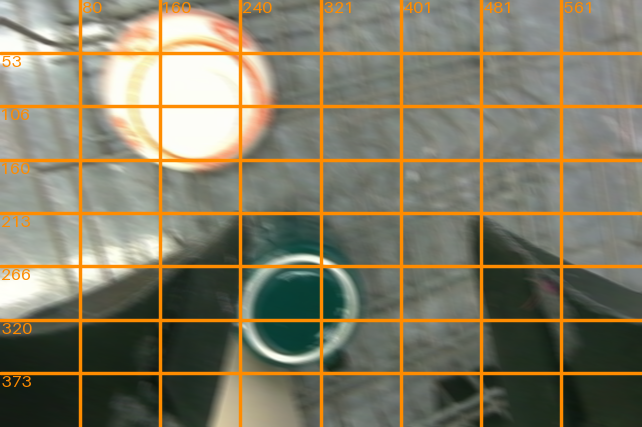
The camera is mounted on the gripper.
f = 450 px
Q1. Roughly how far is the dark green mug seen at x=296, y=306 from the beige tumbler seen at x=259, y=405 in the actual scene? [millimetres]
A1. 61 mm

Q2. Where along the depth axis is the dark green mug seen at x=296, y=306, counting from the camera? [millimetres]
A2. 275 mm

